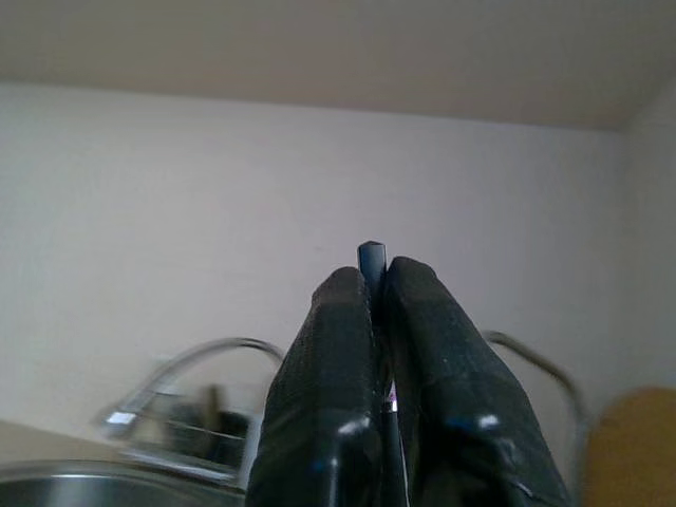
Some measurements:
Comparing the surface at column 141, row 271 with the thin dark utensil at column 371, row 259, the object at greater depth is the surface at column 141, row 271.
